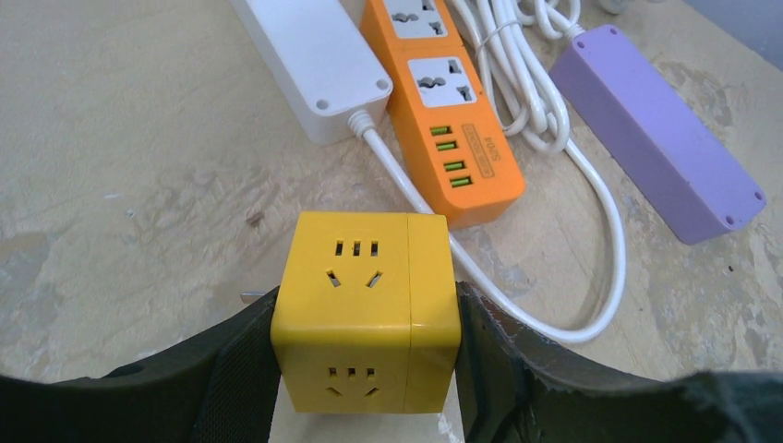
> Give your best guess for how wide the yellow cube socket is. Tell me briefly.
The yellow cube socket: about 5.6 cm.
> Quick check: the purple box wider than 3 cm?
Yes.
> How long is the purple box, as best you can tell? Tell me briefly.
around 15.5 cm
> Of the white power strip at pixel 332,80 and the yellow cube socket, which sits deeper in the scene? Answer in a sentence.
My answer is the white power strip.
